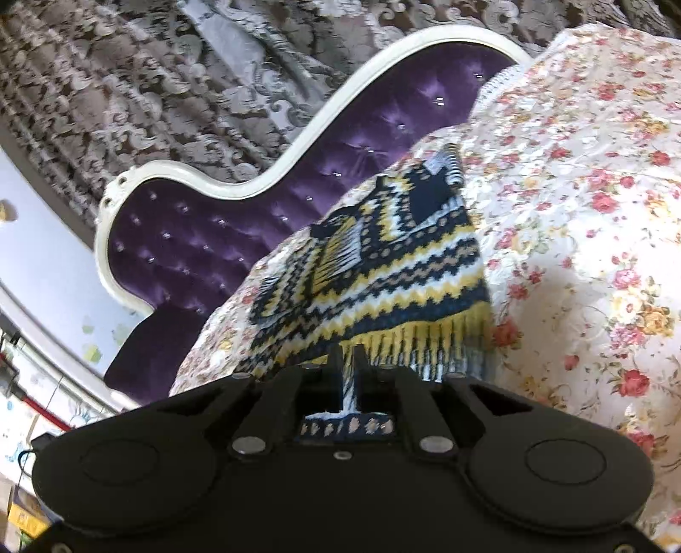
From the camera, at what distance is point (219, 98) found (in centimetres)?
59.5

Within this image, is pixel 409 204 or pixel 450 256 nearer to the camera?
pixel 450 256

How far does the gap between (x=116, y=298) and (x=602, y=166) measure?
1.095 metres

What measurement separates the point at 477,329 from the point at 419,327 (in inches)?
1.98

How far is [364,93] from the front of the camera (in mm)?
547

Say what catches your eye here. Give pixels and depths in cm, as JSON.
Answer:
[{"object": "floral-print bedspread", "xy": [595, 212], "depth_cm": 18.8}]

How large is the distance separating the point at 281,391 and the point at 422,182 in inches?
15.13

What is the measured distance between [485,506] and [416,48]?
2.145 ft

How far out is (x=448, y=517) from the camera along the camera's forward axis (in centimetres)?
3.8

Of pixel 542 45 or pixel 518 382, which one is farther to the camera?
pixel 542 45

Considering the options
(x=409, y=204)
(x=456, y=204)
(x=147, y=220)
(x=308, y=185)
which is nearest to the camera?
(x=456, y=204)

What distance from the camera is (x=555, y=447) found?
47mm

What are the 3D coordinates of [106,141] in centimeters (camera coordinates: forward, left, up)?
(69.7, 72.9, 42.4)

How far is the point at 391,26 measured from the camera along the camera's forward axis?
0.467m

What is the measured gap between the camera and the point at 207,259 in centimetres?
83.2

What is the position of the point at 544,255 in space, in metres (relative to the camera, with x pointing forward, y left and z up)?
(0.211, -0.154, 0.019)

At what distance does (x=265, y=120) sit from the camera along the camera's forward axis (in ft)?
2.091

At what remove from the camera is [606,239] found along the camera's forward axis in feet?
0.565
